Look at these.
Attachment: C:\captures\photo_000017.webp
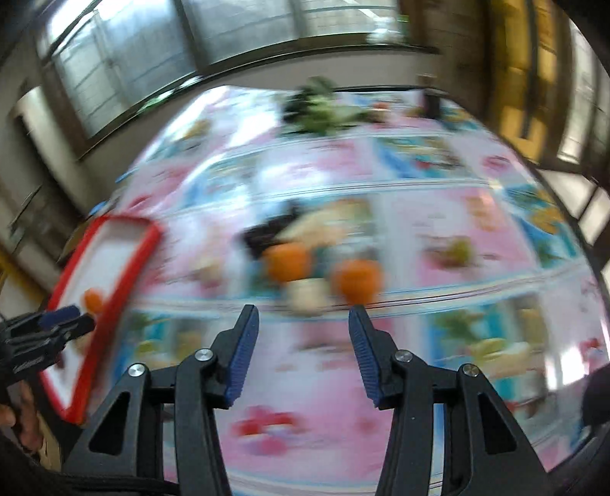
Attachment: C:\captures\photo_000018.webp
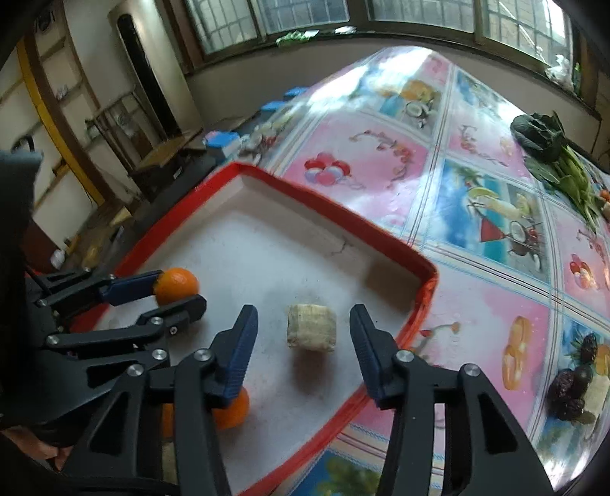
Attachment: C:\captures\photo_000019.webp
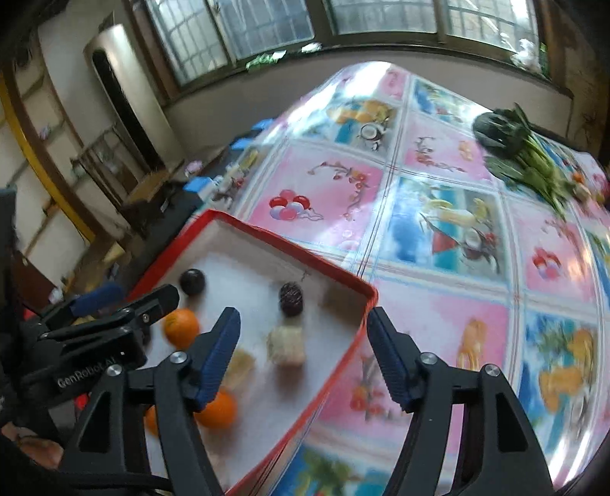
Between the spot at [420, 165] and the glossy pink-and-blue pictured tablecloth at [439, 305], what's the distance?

19.1 cm.

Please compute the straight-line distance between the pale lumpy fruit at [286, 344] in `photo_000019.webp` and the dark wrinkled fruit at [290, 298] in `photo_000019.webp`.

4.0 cm.

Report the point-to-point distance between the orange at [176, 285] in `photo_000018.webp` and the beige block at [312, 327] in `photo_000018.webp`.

9.3 cm.

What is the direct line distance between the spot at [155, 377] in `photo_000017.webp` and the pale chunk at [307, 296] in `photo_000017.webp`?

11.7 cm.

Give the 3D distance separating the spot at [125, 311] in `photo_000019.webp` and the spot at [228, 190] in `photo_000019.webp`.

21.7 cm.

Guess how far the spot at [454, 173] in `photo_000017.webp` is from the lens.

25.2 cm.

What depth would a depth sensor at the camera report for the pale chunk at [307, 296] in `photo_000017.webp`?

16.5 cm.

